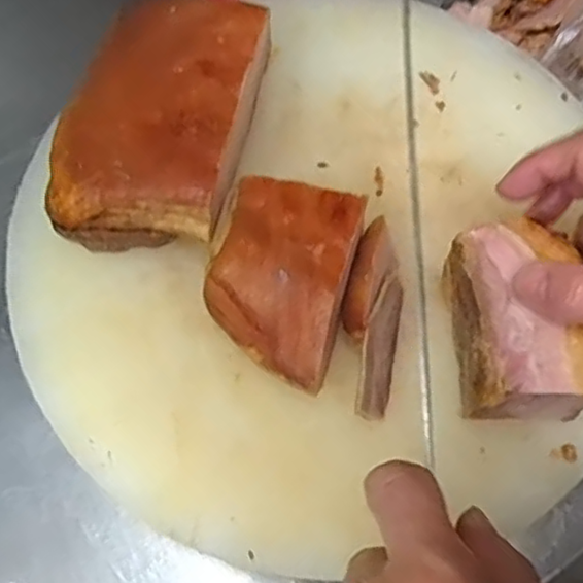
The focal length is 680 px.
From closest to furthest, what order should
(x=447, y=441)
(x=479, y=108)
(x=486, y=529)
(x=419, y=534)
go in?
(x=419, y=534)
(x=486, y=529)
(x=447, y=441)
(x=479, y=108)

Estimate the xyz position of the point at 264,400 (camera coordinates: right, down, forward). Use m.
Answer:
(-0.015, 0.058, 0.361)

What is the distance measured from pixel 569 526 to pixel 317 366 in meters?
0.23

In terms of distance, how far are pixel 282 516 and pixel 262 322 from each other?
0.10 metres

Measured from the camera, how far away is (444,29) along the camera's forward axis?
1.459 feet

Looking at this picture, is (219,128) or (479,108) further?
(479,108)

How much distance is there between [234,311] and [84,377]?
91mm

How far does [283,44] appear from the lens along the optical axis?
435 mm

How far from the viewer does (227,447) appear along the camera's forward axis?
1.150ft

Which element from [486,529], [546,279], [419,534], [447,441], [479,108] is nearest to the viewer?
[419,534]

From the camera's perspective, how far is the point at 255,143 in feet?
1.37

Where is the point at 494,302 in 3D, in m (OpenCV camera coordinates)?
(0.094, 0.005, 0.313)

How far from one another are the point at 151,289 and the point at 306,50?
0.19m

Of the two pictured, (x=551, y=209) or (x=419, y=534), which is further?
(x=551, y=209)

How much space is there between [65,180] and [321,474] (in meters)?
0.20

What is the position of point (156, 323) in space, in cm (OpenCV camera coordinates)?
(-7.4, 1.8, 37.0)

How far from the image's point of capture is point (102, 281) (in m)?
0.37

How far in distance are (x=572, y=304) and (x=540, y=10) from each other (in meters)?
0.35

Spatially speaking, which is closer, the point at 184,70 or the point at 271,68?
the point at 184,70

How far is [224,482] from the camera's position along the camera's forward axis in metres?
0.34

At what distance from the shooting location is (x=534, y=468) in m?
0.34

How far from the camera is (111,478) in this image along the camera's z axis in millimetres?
339

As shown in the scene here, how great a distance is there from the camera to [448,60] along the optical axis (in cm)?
43.5
